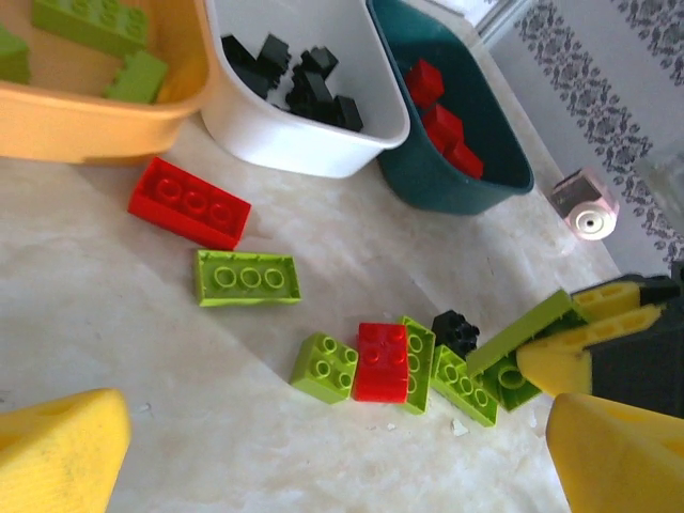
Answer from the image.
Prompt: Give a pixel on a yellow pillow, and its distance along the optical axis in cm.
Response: not in frame

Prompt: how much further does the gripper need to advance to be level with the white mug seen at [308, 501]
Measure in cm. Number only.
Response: white mug not visible

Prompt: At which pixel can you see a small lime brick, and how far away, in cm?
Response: [326, 368], 24.4 centimeters

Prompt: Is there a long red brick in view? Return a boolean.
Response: true

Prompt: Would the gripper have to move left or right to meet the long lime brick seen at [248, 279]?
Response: left

